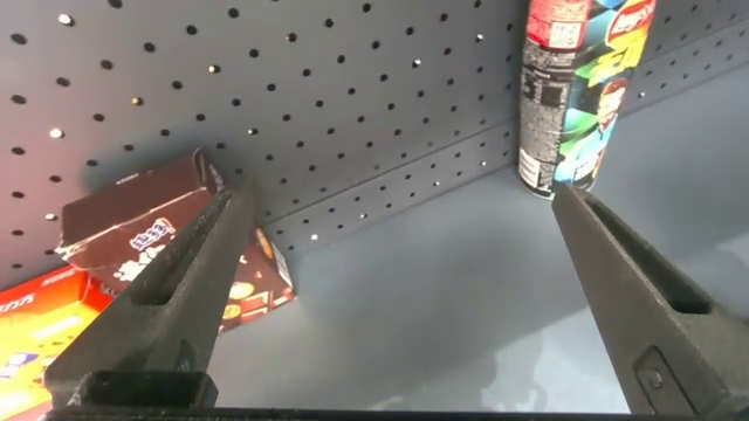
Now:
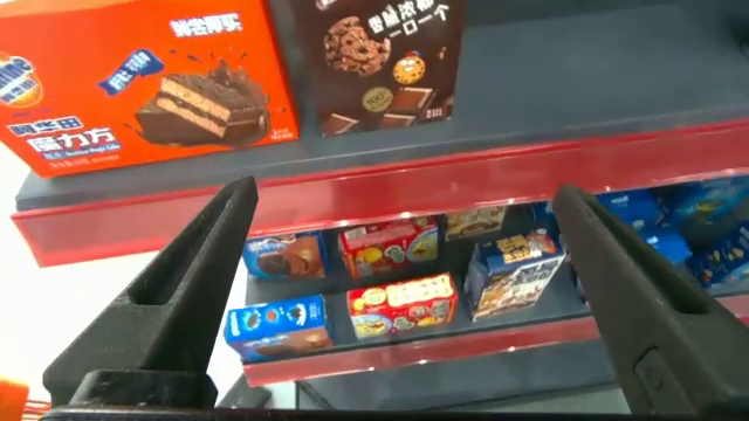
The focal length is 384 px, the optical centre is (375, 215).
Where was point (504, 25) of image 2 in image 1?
[416, 381]
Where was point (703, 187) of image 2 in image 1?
hidden
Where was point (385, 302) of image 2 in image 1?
out of view
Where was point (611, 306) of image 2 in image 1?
on the gripper
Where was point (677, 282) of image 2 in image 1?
on the gripper
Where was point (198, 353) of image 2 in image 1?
on the gripper
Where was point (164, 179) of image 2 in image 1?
out of view
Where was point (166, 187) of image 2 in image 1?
out of view
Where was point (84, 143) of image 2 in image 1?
out of view
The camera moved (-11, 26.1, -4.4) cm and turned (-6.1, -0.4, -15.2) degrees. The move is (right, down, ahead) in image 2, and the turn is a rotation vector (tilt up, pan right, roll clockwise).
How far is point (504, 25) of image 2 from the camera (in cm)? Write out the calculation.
Same point in image 1: (416, 381)
Lens distortion: small
Without the rotation = (416, 381) rotated by (6.1, 0.4, 15.2) degrees = (379, 340)
Parallax in y = 340 − 25 = 315 px
Pixels from centre = 340 − 215 = 125 px
Depth = (focal length × move down − pixels from centre × move ahead) ÷ parallax = (384 × 26.1 − 125 × (-4.4)) ÷ 315 = (10022.4 − (-550)) ÷ 315 = 10572.4 ÷ 315 = 33.6 cm
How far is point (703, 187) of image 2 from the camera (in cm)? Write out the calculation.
Same point in image 1: hidden, so can't triangulate
Depth ≈ 54.8 cm
